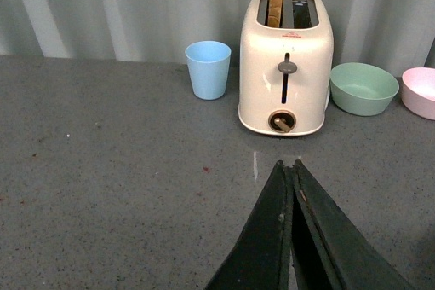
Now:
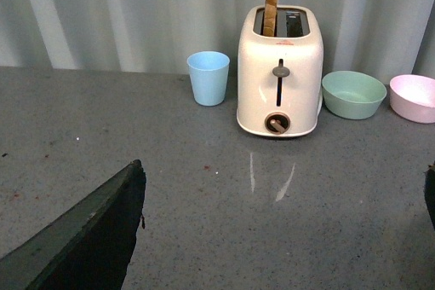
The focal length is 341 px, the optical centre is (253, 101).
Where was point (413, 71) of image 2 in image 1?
[426, 62]
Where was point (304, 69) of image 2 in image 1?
[312, 64]
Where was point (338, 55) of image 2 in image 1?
[347, 44]
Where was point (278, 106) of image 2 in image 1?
[283, 103]
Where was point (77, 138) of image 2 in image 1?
[67, 135]
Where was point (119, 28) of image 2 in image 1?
[113, 15]
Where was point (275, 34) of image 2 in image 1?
[281, 24]
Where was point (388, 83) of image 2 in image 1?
[400, 76]
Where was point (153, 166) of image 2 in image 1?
[148, 167]
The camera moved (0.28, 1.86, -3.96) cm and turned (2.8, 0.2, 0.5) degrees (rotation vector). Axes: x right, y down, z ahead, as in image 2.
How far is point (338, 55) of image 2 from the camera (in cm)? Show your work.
Same point in image 1: (347, 44)
Lens distortion: small
Corrected for the turn = (347, 44) rotated by (-2.8, -0.2, -0.5) degrees = (345, 60)
Disparity in x = 345 - 338 = 7 px, too small to triangulate
Depth ≈ 69.5 cm
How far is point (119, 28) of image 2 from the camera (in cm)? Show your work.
Same point in image 1: (113, 15)
Lens distortion: small
Corrected for the turn = (113, 15) rotated by (-2.8, -0.2, -0.5) degrees = (112, 34)
Disparity in x = 112 - 119 = -7 px, too small to triangulate
Depth ≈ 69.3 cm
